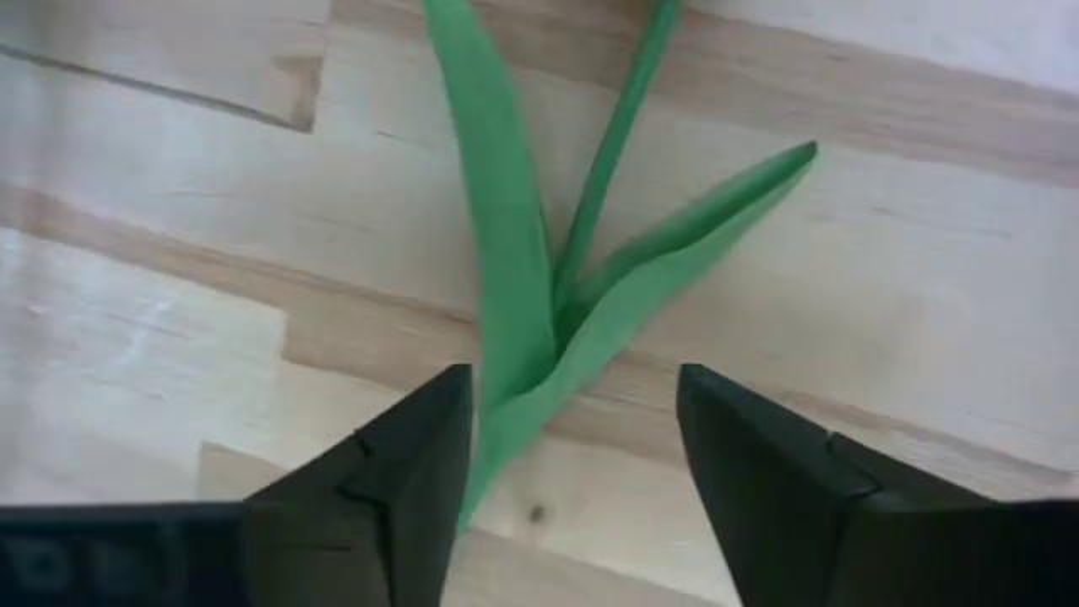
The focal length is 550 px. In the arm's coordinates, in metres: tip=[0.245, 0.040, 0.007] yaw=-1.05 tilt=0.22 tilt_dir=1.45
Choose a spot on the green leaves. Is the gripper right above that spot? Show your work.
Green leaves: pixel (540, 289)
Spot straight below the gripper: (596, 359)
Error right in the image ~ -0.014 m
Error up in the image ~ 0.016 m
Image right, in the arm's axes = (cos(yaw), sin(yaw)) = (cos(-1.05), sin(-1.05)) = (0.498, -0.867)
Image up, in the arm's axes = (-sin(yaw), cos(yaw)) = (0.867, 0.498)
Move = error right * image right + error up * image up = -0.014 * (0.498, -0.867) + 0.016 * (0.867, 0.498) = (0.007, 0.020) m
Goal = tip + move = (0.245, 0.040) + (0.007, 0.020) = (0.252, 0.060) m
Length of the move = sqrt(0.007**2 + 0.020**2) = 0.021 m
Lined up (within 0.02 m)? 0.021 >= 0.02, so no
